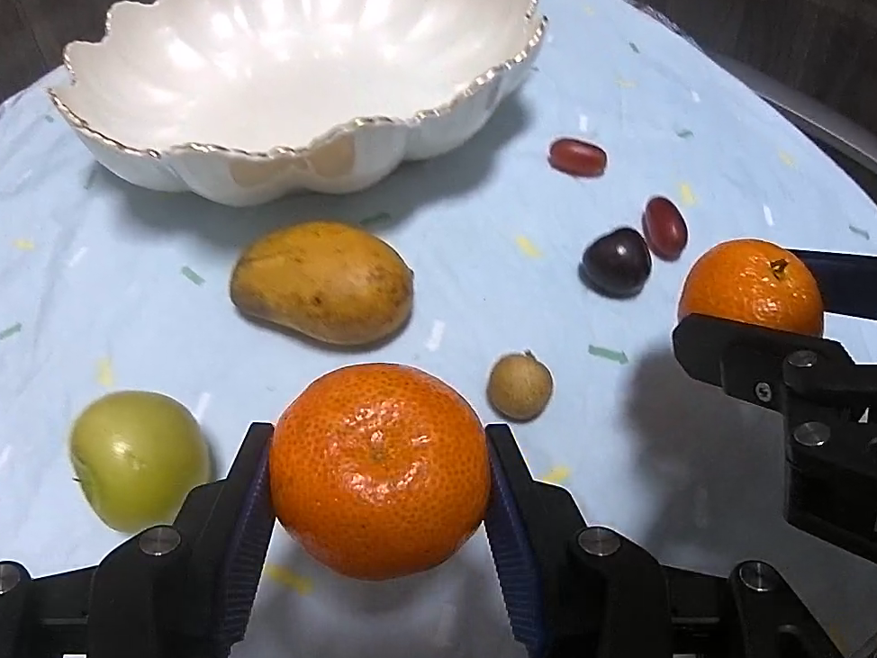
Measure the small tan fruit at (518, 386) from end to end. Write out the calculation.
Physical size ≈ 2.2 cm
Endpoints: (498, 410), (540, 362)
Size in pixels = √((540 − 498)² + (410 − 362)²) = 64 px
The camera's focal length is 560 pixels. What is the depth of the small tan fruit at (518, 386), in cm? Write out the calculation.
Depth = focal length × physical size ÷ size in pixels = 560 × 2.2 ÷ 64 = 19.2 cm
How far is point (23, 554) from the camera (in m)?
0.163
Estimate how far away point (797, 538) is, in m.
0.141
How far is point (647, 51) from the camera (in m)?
0.342
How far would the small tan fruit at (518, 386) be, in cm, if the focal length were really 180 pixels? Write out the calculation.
Depth = focal length × physical size ÷ size in pixels = 180 × 2.2 ÷ 64 = 6.2 cm
